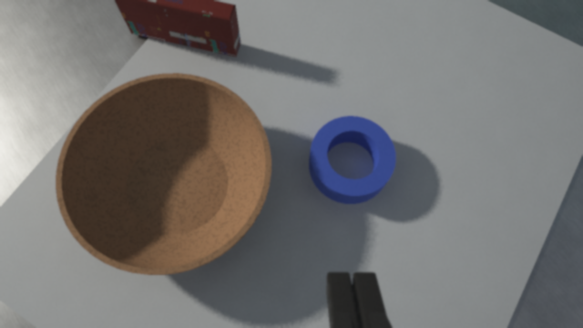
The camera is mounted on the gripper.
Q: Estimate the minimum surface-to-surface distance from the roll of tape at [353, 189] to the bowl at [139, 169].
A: about 28 millimeters
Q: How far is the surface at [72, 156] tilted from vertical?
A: about 12°
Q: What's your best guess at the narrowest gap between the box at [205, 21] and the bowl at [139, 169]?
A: about 40 millimeters
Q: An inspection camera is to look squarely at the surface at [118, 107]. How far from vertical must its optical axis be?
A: about 68°
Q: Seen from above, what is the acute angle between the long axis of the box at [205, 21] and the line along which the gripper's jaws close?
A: about 13°
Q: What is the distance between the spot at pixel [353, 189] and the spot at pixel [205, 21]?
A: about 142 millimeters
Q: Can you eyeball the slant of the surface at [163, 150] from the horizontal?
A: about 0°
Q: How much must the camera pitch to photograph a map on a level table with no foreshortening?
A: about 20°
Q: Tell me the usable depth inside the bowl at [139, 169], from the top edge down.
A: about 34 millimeters
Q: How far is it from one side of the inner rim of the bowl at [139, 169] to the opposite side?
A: about 113 millimeters
